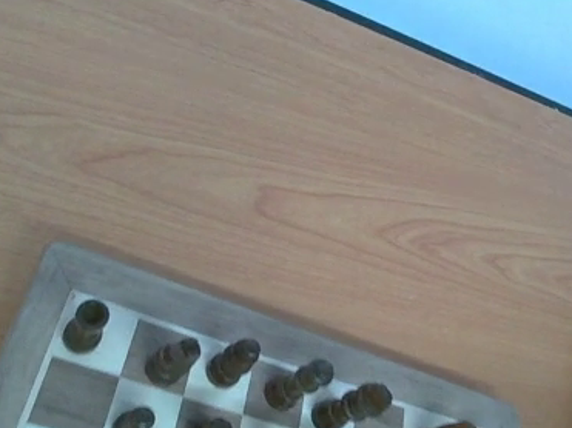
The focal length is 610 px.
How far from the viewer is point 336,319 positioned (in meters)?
0.366

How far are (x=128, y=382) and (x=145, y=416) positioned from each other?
34 mm

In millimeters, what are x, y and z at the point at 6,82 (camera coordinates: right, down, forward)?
(-157, -74, 347)

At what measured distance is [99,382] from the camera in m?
0.264

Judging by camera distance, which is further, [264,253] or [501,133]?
[501,133]

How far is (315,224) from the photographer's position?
15.53 inches

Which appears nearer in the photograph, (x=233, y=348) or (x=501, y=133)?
(x=233, y=348)

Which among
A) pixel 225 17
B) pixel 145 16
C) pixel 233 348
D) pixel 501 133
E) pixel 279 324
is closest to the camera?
pixel 233 348

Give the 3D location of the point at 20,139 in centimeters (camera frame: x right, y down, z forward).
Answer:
(-14.4, -4.0, 33.3)

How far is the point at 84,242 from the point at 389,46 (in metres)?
0.322

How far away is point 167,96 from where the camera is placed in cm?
39.2

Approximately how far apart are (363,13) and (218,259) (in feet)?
1.024

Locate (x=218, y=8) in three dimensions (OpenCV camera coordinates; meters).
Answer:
(-0.049, -0.149, 0.452)

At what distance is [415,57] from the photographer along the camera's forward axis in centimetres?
53.2

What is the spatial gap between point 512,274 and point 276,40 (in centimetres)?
25.1

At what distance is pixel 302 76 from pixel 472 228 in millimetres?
172

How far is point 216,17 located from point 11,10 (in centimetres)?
13.8

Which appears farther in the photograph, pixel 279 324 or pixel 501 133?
pixel 501 133

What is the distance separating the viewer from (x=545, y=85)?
62.4 cm

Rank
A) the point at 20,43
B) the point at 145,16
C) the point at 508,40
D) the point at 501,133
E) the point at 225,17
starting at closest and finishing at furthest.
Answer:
the point at 20,43
the point at 145,16
the point at 225,17
the point at 501,133
the point at 508,40

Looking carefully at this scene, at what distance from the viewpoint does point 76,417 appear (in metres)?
0.252

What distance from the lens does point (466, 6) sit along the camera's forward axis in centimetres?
54.7

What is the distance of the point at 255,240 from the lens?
367 millimetres
